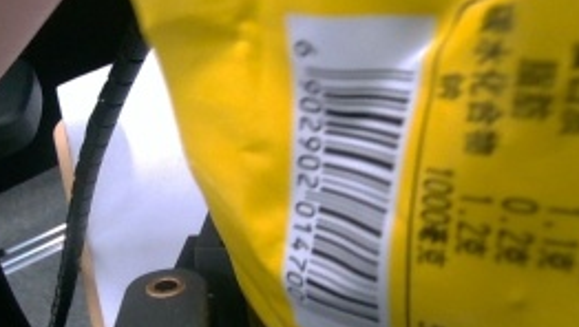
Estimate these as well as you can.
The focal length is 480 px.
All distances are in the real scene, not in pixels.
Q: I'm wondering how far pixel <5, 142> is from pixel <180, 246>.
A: about 10.4 centimeters
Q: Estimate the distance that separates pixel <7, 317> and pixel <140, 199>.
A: about 17.0 centimeters
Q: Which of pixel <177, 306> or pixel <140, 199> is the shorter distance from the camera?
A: pixel <177, 306>
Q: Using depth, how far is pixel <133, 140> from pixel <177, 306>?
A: about 25.5 centimeters
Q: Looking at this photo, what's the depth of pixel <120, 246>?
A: about 25.2 centimeters
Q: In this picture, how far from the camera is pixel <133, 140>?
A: about 31.4 centimeters
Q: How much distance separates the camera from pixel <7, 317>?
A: about 34.9 centimeters
